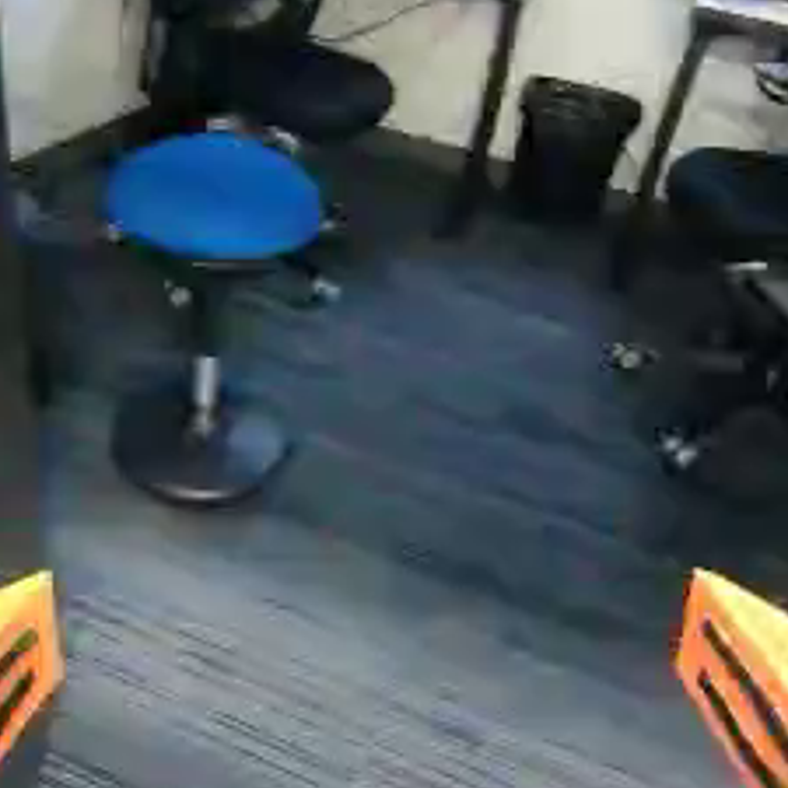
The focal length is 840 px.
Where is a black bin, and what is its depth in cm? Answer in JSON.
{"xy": [579, 127], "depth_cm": 255.3}
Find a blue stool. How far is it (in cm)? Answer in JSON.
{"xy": [215, 204], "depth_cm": 121.6}
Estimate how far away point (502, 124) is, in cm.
290.2
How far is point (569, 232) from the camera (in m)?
2.710
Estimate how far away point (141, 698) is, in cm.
117.6
